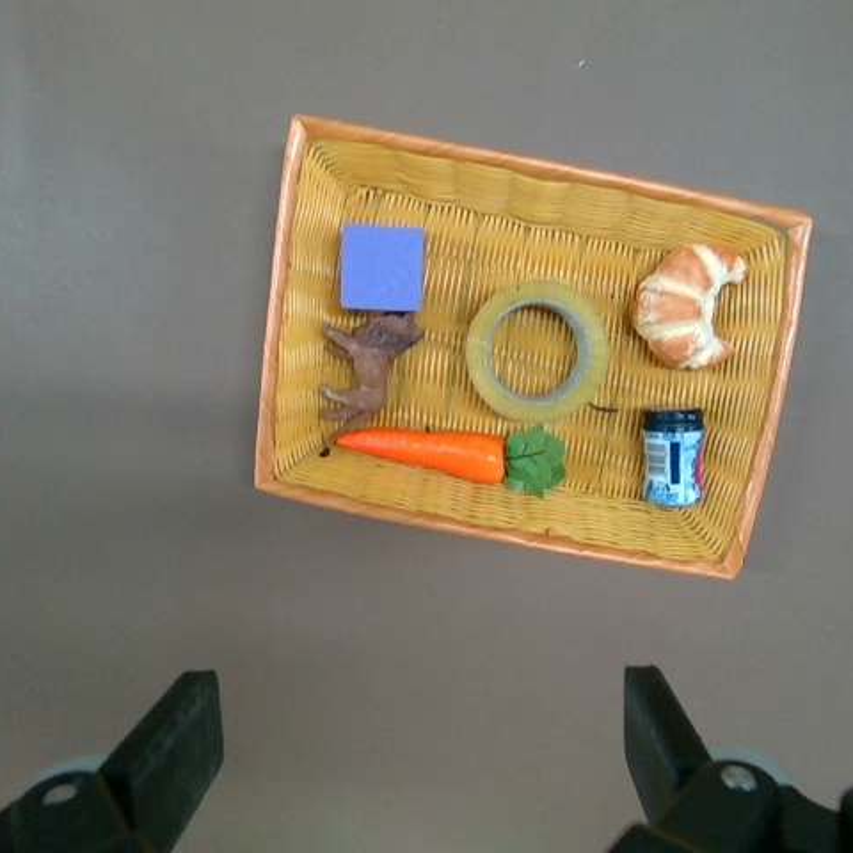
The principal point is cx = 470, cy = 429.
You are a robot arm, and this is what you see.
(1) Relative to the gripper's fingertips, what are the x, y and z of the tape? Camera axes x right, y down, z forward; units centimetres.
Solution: (8.0, -16.2, 36.9)
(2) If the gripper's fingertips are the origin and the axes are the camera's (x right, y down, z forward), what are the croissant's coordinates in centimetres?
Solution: (16.7, -15.0, 36.4)
